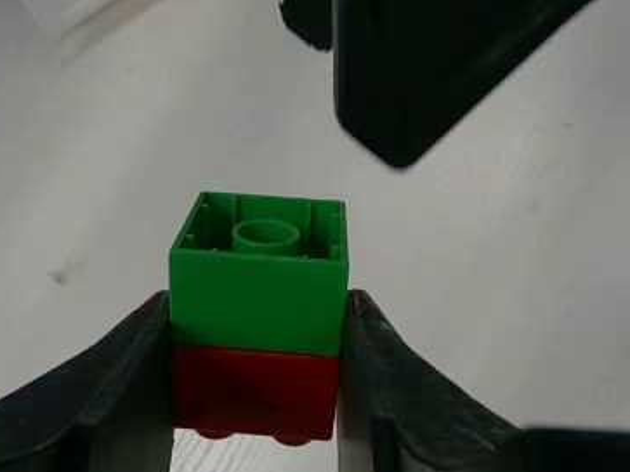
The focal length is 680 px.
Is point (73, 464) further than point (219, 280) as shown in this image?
No

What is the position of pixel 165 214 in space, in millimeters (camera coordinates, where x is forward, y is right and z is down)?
(400, -89, -13)

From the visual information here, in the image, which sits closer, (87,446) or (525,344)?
(87,446)

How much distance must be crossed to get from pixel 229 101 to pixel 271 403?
31.5 cm

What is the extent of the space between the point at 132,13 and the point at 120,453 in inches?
15.92

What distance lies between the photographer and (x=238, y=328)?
121mm

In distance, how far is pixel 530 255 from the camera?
36.5cm

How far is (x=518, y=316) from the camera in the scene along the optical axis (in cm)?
35.6

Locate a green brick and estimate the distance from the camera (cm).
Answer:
(257, 273), 11.6 cm

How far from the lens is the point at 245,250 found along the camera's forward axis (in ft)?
0.402

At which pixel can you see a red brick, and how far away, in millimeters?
(254, 394), 125 millimeters

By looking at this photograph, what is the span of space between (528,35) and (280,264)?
0.177 feet

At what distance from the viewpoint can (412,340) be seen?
1.181 ft

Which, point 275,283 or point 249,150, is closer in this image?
point 275,283

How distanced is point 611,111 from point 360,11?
34.0 centimetres

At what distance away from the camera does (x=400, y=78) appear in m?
0.086

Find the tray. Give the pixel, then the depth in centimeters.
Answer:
(58,9), 41.0 centimeters

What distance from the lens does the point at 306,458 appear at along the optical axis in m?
0.349

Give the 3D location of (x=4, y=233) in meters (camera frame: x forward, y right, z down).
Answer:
(0.411, -0.193, -0.002)

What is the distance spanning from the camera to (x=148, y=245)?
0.395 m
